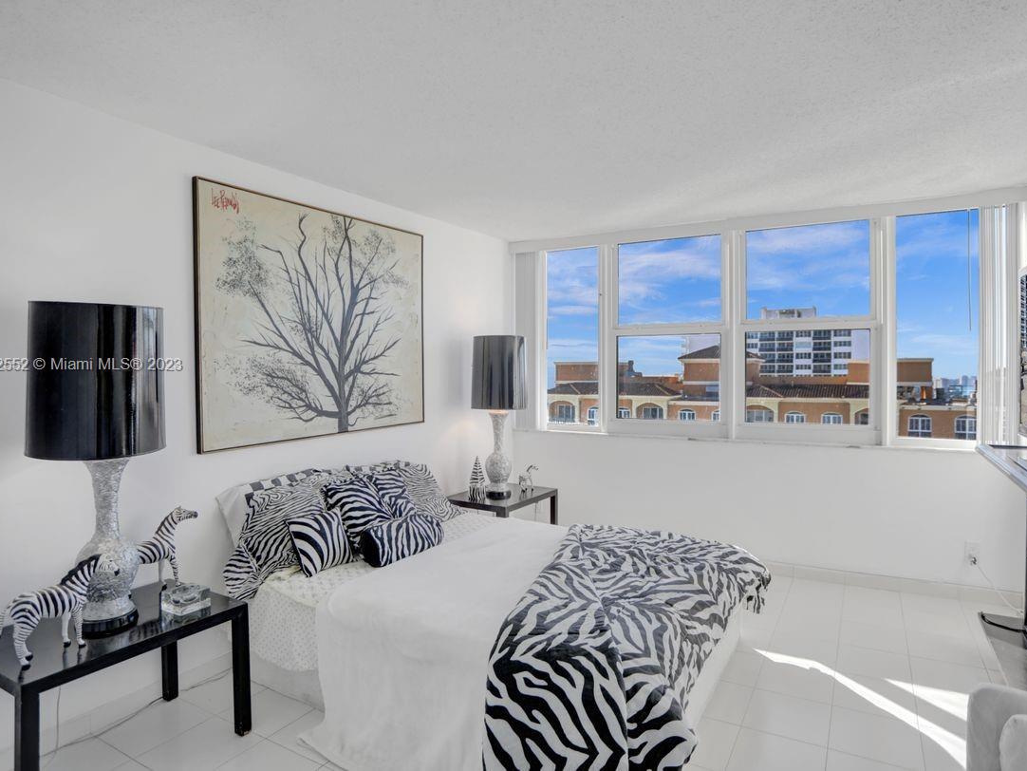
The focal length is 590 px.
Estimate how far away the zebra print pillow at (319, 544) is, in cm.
263.9
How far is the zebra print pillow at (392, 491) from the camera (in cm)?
310.4
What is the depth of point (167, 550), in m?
2.26
